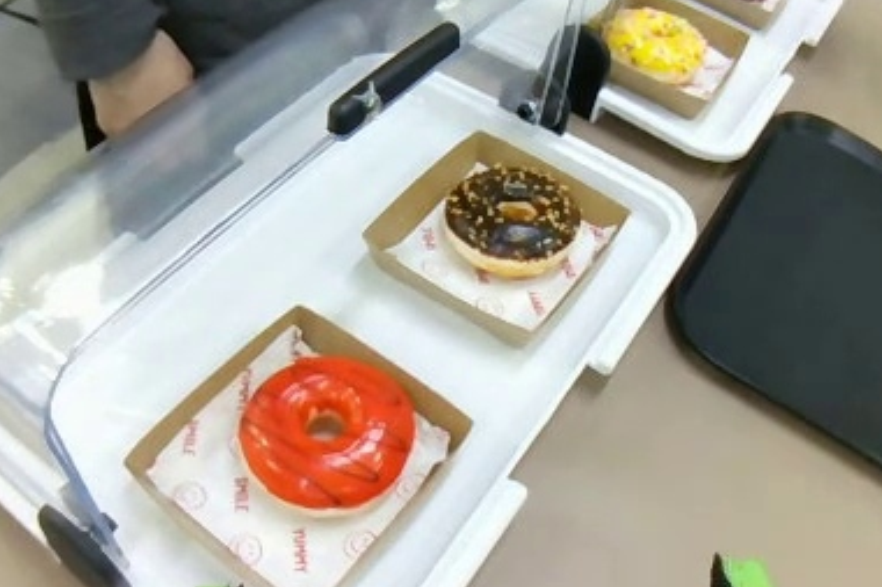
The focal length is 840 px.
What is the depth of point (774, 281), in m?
0.60
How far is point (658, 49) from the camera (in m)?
0.70
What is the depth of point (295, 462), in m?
0.42
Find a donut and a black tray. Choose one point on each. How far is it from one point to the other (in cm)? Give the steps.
Donut: at (328, 425), depth ≈ 45.0 cm
Black tray: at (839, 286), depth ≈ 60.5 cm
Gap in the image plane ≈ 38.4 cm
Depth gap = 60.5 − 45.0 = 15.5 cm
Distance = √(gap in the image plane² + depth gap²) = √(38.4² + 15.5²) = 41.4 cm
